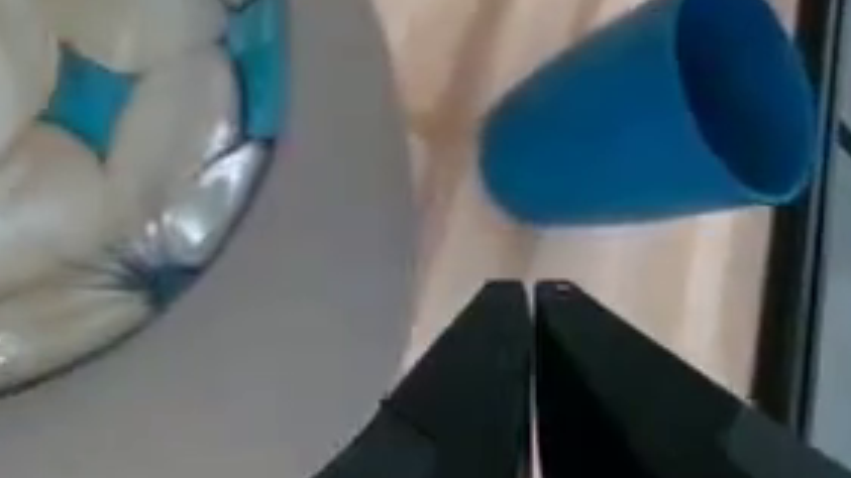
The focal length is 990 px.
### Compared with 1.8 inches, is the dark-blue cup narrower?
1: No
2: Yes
1: No

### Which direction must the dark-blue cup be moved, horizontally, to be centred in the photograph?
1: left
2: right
1: left

